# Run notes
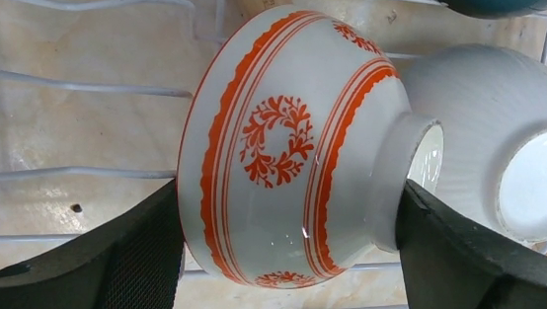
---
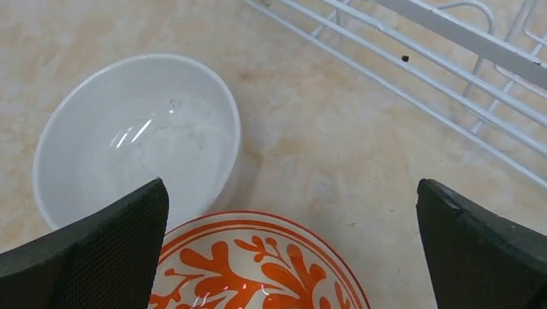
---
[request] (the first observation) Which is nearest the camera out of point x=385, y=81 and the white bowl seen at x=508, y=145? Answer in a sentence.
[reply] Between point x=385, y=81 and the white bowl seen at x=508, y=145, the lens is nearest to point x=385, y=81.
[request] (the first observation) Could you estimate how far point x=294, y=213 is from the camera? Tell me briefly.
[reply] Looking through the camera, point x=294, y=213 is about 12.1 cm away.
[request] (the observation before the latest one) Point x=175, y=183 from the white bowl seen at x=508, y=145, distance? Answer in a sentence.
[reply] The distance from point x=175, y=183 to the white bowl seen at x=508, y=145 is 13.5 cm.
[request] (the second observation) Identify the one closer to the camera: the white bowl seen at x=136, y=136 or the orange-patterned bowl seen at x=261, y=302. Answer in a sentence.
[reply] Out of the white bowl seen at x=136, y=136 and the orange-patterned bowl seen at x=261, y=302, closest to the camera is the orange-patterned bowl.
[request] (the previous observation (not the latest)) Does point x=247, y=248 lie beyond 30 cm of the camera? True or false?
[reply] false
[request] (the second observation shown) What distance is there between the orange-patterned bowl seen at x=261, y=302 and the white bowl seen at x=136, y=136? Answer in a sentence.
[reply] The orange-patterned bowl seen at x=261, y=302 and the white bowl seen at x=136, y=136 sit about 12.5 cm from each other.
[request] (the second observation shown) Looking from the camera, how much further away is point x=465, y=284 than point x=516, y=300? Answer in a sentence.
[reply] From the viewpoint, point x=465, y=284 is farther than point x=516, y=300 by approximately 2.4 cm.
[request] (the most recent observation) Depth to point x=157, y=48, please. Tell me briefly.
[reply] The depth of point x=157, y=48 is 31.1 cm.
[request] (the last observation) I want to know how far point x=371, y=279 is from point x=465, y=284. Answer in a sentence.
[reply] Measured point to point, point x=371, y=279 and point x=465, y=284 are 12.1 cm apart.
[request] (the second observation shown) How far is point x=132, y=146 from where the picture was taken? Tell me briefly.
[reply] The camera sees point x=132, y=146 at a depth of 26.3 cm.
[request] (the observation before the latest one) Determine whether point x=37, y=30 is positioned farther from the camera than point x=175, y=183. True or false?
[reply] true
